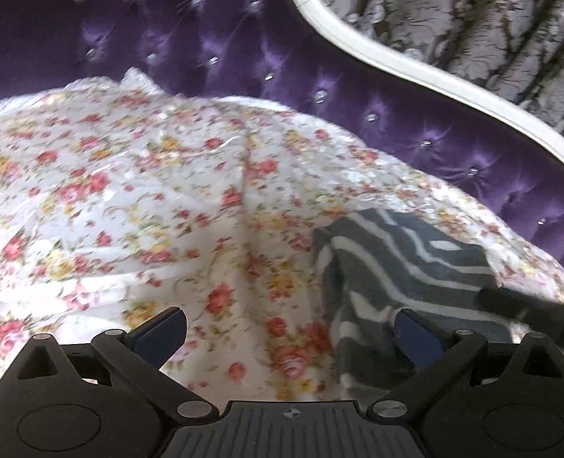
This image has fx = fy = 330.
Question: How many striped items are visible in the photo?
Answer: There is one striped item visible.

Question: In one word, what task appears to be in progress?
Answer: Folding

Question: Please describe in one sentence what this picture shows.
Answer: A black gripper is positioned over a bed with a floral cover, on which a grey striped piece of cloth lies in front of a purple tufted headboard.

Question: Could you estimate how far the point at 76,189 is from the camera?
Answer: I'd estimate 0.25 m.

